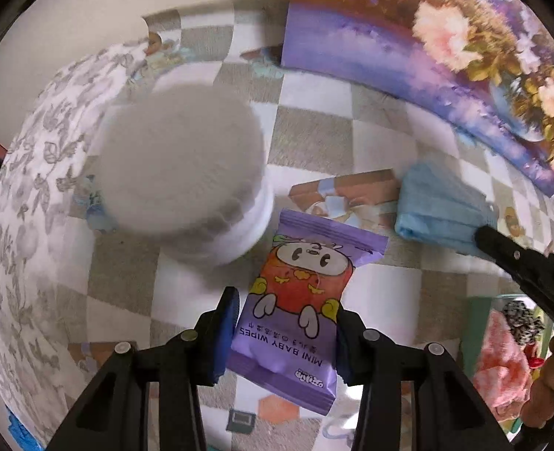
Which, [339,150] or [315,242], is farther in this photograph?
[339,150]

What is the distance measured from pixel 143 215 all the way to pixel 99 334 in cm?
16.2

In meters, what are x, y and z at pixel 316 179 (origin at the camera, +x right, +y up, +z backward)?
(0.029, 0.034, -0.162)

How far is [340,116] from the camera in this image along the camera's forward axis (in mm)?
178

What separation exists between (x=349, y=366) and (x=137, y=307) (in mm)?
144

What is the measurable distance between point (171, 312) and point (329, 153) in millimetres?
165

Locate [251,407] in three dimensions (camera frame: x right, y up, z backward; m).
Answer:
(-0.019, -0.129, -0.122)

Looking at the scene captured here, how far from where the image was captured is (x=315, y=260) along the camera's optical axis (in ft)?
0.315

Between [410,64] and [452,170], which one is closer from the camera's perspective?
[410,64]

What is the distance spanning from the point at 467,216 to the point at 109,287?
27.5 centimetres

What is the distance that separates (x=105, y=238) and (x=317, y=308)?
0.165 m

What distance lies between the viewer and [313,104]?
7.04 inches

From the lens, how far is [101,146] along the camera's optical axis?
0.524 feet

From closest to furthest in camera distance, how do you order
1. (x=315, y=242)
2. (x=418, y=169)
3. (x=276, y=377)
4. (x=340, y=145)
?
1. (x=276, y=377)
2. (x=315, y=242)
3. (x=418, y=169)
4. (x=340, y=145)

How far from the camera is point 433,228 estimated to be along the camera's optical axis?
0.132 meters

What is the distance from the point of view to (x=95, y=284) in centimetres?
13.3

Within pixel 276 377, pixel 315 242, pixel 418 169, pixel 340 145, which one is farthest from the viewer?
pixel 340 145

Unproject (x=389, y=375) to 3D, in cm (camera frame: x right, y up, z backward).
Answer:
(3.5, -4.6, -5.2)

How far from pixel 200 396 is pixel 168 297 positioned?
0.077 meters

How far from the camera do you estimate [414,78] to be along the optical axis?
16.3 centimetres

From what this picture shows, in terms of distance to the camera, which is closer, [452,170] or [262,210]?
[262,210]

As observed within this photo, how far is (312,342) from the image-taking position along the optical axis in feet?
0.268

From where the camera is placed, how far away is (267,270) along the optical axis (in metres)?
0.101
